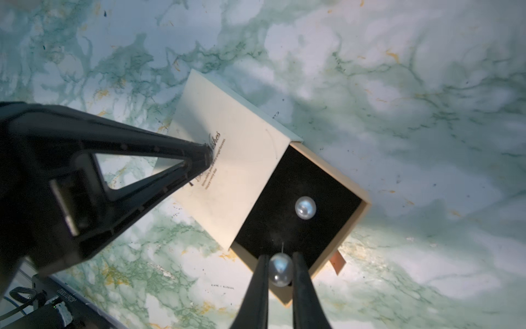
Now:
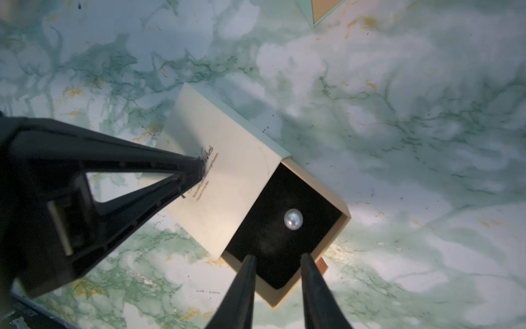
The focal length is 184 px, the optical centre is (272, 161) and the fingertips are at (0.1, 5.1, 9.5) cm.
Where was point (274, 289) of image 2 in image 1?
[287, 285]
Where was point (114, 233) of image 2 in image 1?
[120, 217]
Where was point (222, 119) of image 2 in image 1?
[227, 103]
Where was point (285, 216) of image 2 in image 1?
[296, 205]
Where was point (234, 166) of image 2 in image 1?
[241, 152]
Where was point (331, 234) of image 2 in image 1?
[348, 224]
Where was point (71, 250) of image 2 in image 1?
[77, 231]
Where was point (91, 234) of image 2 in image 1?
[98, 217]
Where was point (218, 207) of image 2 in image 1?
[226, 195]
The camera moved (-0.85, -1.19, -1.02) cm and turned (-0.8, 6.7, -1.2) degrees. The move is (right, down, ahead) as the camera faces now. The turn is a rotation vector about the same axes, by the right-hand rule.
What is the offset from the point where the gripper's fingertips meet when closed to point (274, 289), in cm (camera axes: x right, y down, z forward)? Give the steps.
Match in image 1: (287, 285)
Lens distortion: small
With the camera's turn undone = (287, 285) rotated by (0.8, -6.7, 1.2) degrees = (263, 281)
Parallax in x = 263 - 274 = -11 px
Pixels from centre = 263 - 272 = -9 px
Depth = (focal length · move right - pixels from centre · move ahead) / parallax = (184 · (-0.85) - (-9) · (-1.02)) / (-11) = (-156.4 - 9.18) / (-11) = -165.58 / (-11) = 15.1 cm
Right of the camera ≈ 0.1 cm
Down from the camera ≈ 9.9 cm
From the fingertips = (right, down, depth) - fingertips = (0.1, 9.9, 15.1) - (0.1, 5.1, 9.5) = (0.0, 4.8, 5.6) cm
Would the fingertips close on that exact spot? no
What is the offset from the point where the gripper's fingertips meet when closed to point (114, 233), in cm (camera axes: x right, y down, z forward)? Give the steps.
Match in image 1: (120, 217)
Lens distortion: small
With the camera's turn undone = (120, 217) rotated by (0.8, -6.7, 1.2) degrees = (79, 217)
Parallax in x = 79 - 114 = -35 px
Pixels from centre = 79 - 272 = -193 px
Depth = (focal length · move right - pixels from centre · move ahead) / parallax = (184 · (-0.85) - (-193) · (-1.02)) / (-35) = (-156.4 - 196.86) / (-35) = -353.26 / (-35) = 10.1 cm
Right of the camera ≈ -8.8 cm
Down from the camera ≈ 3.7 cm
From the fingertips = (right, down, depth) - fingertips = (-8.8, 3.7, 10.1) - (0.1, 5.1, 9.5) = (-8.9, -1.4, 0.6) cm
Would the fingertips close on that exact spot? no
